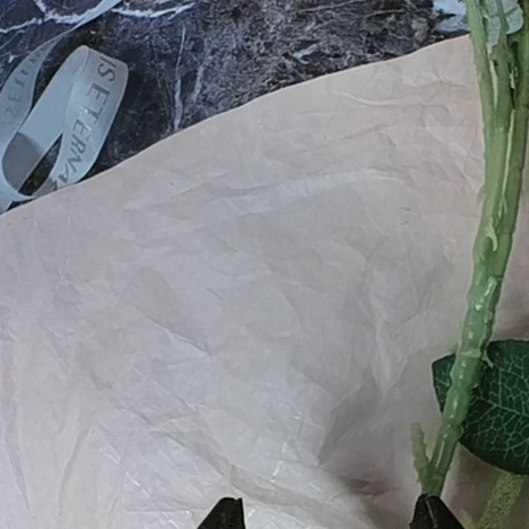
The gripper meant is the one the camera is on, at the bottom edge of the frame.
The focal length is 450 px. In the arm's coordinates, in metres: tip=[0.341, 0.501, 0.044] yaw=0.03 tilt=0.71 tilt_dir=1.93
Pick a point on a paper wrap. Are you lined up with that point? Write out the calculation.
Paper wrap: at (200, 325)
Going straight down, the gripper lands at: (355, 494)
Error right in the image: about -0.050 m
Error up in the image: about 0.051 m
Image right, in the arm's axes = (cos(yaw), sin(yaw)) = (cos(0.03), sin(0.03)) = (1.000, 0.030)
Image up, in the arm's axes = (-sin(yaw), cos(yaw)) = (-0.030, 1.000)
Move = error right * image right + error up * image up = -0.050 * (1.000, 0.030) + 0.051 * (-0.030, 1.000) = (-0.052, 0.049) m
Target = tip + move = (0.341, 0.501) + (-0.052, 0.049) = (0.289, 0.550) m
Distance to move = sqrt((-0.052)^2 + 0.049^2) = 0.071 m
Lined up (within 0.02 m)? 0.071 >= 0.02, so no
